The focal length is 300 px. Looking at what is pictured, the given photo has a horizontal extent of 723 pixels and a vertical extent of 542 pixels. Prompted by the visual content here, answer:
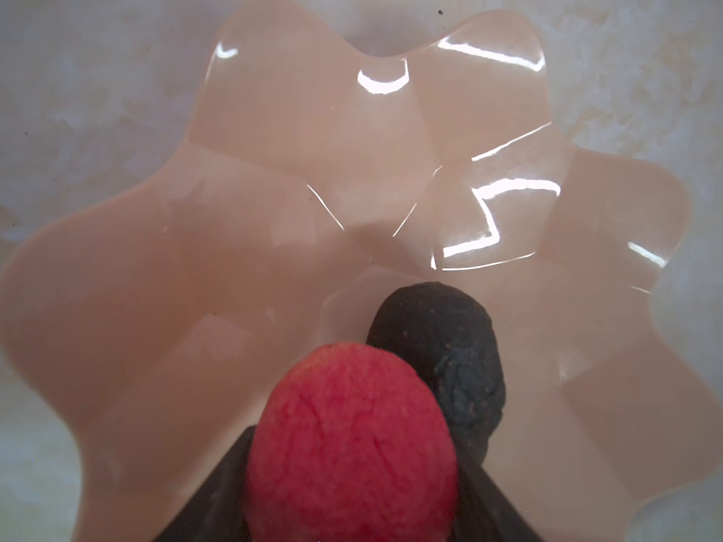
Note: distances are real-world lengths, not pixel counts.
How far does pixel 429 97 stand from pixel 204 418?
152 mm

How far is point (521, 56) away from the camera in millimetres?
123

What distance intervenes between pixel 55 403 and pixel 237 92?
0.101 meters

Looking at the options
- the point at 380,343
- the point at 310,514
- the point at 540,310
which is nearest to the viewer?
the point at 310,514

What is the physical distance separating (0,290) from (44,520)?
118 mm

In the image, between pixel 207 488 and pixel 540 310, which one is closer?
pixel 207 488

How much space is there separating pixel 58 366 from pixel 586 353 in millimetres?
210

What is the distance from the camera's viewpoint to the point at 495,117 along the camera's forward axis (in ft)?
0.449

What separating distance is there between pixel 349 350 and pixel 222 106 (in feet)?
0.281

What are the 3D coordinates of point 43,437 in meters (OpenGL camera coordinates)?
(-0.135, -0.066, -0.121)

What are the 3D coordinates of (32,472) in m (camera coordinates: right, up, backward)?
(-0.138, -0.079, -0.120)

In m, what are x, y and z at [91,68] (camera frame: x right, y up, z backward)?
(-0.126, 0.088, -0.135)

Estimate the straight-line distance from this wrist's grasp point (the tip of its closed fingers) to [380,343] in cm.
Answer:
3.5

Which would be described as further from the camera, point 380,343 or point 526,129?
point 526,129

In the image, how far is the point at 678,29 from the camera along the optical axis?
25.1cm

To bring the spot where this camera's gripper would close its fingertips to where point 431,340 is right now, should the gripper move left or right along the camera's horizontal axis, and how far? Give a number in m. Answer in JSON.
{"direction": "right", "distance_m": 0.030}

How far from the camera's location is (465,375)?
4.27 inches

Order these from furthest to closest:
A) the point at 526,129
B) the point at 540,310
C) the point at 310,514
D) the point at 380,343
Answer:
the point at 540,310 > the point at 526,129 > the point at 380,343 > the point at 310,514

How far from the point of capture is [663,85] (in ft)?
0.795

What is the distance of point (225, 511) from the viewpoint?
0.066 meters

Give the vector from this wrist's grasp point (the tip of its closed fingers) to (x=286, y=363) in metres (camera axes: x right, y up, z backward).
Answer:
(-0.030, 0.010, -0.048)

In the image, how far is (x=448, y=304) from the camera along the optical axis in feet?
0.377

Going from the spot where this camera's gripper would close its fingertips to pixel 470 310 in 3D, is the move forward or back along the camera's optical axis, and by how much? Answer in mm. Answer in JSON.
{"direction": "forward", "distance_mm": 22}

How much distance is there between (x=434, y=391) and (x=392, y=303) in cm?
3.3

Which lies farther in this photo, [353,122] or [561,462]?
[561,462]

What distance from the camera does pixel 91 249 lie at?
83 millimetres

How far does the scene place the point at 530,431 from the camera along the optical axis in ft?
0.524
